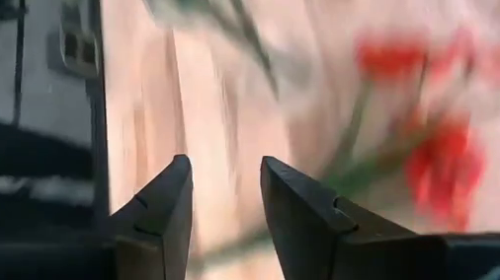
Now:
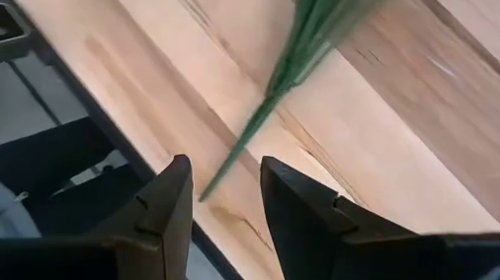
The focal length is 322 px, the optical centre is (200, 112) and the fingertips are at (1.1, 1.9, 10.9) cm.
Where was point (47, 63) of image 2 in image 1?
[90, 97]
